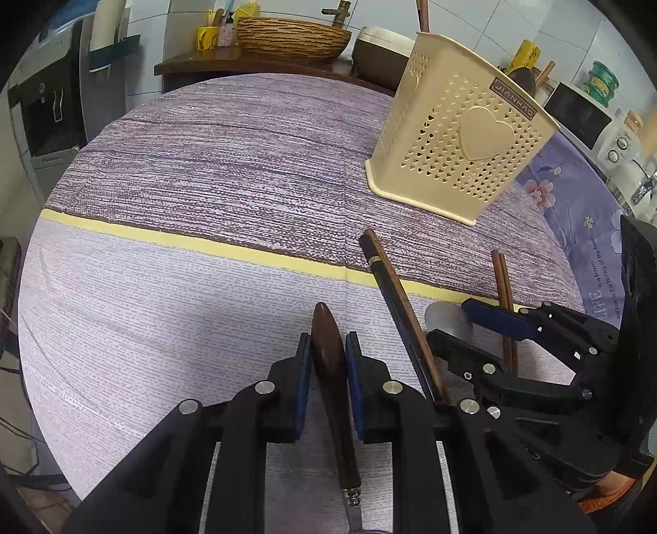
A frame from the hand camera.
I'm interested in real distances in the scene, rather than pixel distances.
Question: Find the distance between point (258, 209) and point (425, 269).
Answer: A string stretched from point (258, 209) to point (425, 269) would measure 131mm.

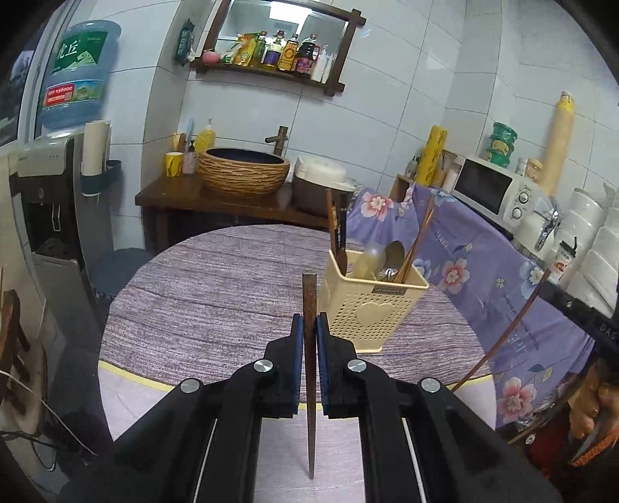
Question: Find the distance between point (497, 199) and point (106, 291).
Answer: A string stretched from point (497, 199) to point (106, 291) would measure 1548mm.

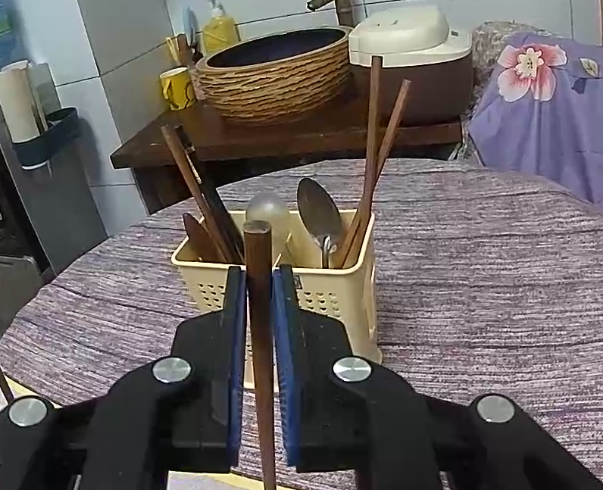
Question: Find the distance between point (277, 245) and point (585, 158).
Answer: A string stretched from point (277, 245) to point (585, 158) would measure 636mm.

